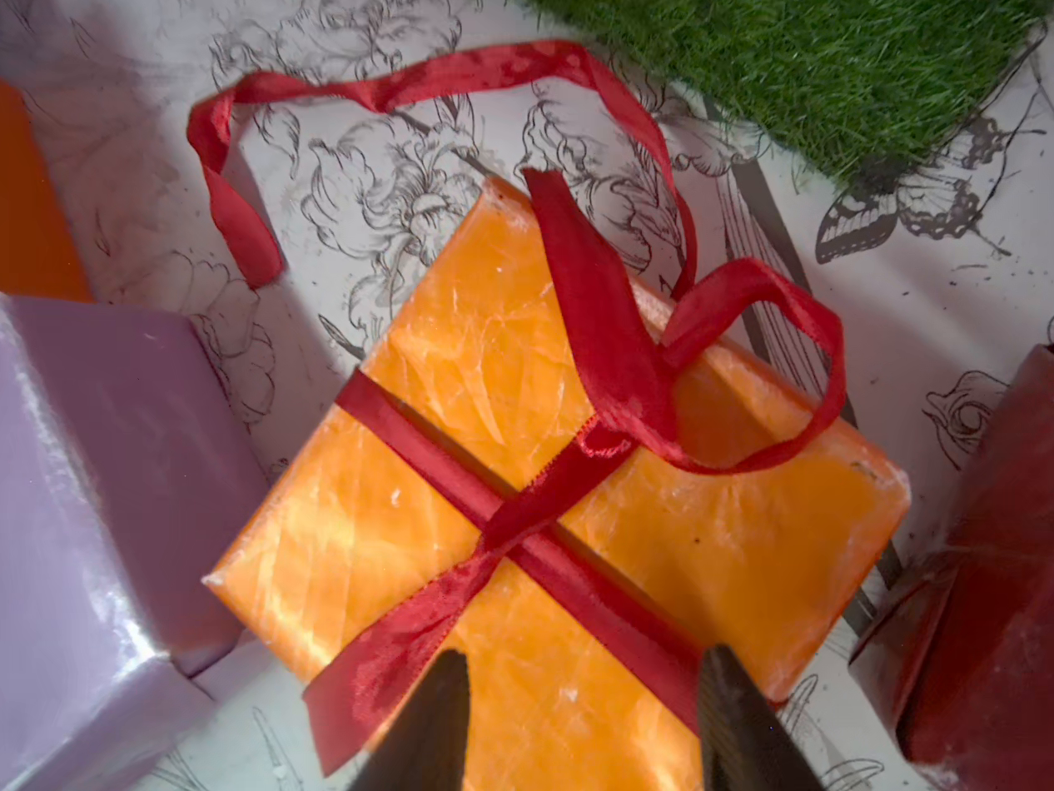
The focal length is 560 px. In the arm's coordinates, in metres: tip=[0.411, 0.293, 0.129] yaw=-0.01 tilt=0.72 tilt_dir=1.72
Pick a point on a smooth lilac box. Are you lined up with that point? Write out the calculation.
Smooth lilac box: pixel (26, 499)
Spot straight below the gripper: (605, 638)
Offset right in the image ~ -0.173 m
Offset up in the image ~ 0.028 m
Image right, in the arm's axes = (cos(yaw), sin(yaw)) = (cos(-0.01), sin(-0.01)) = (1.000, -0.010)
Image up, in the arm's axes = (-sin(yaw), cos(yaw)) = (0.010, 1.000)
Move = offset right * image right + offset up * image up = -0.173 * (1.000, -0.010) + 0.028 * (0.010, 1.000) = (-0.173, 0.030) m
New position = tip + move = (0.411, 0.293) + (-0.173, 0.030) = (0.238, 0.323) m
Distance to move = sqrt((-0.173)**2 + 0.030**2) = 0.176 m
Lined up (within 0.02 m)? 0.176 >= 0.02, so no
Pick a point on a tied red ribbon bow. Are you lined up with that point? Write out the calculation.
Tied red ribbon bow: pixel (631, 367)
Spot straight below the gripper: (605, 638)
Offset right in the image ~ 0.007 m
Offset up in the image ~ 0.056 m
Image right, in the arm's axes = (cos(yaw), sin(yaw)) = (cos(-0.01), sin(-0.01)) = (1.000, -0.010)
Image up, in the arm's axes = (-sin(yaw), cos(yaw)) = (0.010, 1.000)
Move = offset right * image right + offset up * image up = 0.007 * (1.000, -0.010) + 0.056 * (0.010, 1.000) = (0.008, 0.056) m
New position = tip + move = (0.411, 0.293) + (0.008, 0.056) = (0.419, 0.349) m
Distance to move = sqrt(0.008**2 + 0.056**2) = 0.057 m
Lined up (within 0.02 m)? 0.057 >= 0.02, so no
